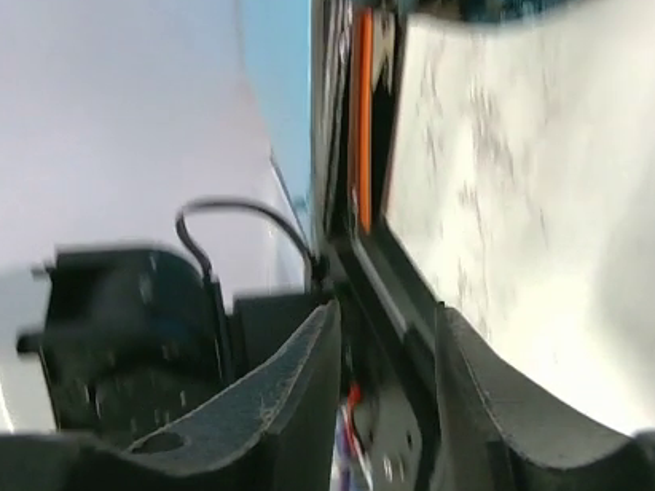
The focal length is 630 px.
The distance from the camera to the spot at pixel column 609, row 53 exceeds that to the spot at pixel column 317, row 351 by 2.5 cm.
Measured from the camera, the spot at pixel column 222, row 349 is 29.8 cm away.
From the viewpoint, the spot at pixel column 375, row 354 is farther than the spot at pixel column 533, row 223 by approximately 12.1 cm.
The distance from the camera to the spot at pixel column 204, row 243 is 65.2 cm.
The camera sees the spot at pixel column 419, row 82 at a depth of 25.1 cm.
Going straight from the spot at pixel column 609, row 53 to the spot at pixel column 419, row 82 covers 11.8 cm.
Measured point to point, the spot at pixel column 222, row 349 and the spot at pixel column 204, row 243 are 36.5 cm apart.
